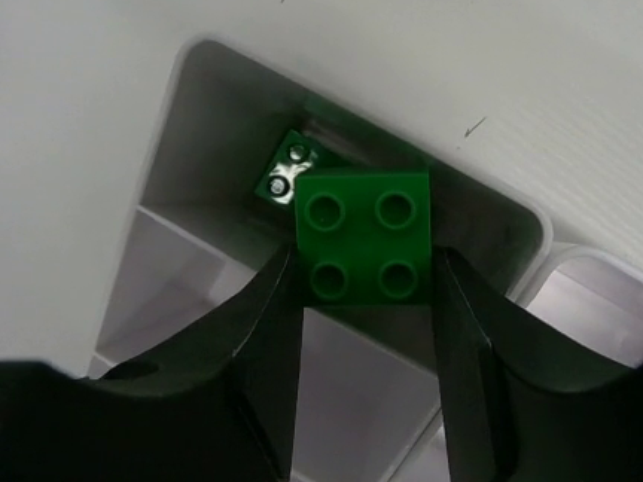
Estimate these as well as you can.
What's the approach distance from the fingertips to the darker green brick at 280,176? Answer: 73 mm
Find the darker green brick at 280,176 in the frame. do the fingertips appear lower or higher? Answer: lower
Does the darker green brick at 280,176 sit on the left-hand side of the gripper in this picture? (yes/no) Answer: yes
